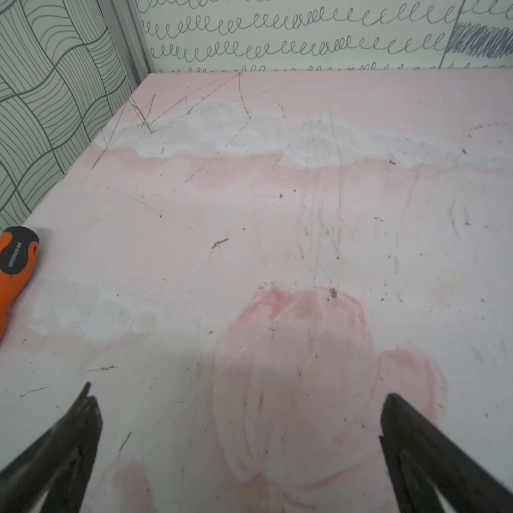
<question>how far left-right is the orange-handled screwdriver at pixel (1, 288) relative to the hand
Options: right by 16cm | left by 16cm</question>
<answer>left by 16cm</answer>
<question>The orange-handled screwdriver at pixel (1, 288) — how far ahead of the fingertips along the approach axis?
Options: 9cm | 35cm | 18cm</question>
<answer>9cm</answer>
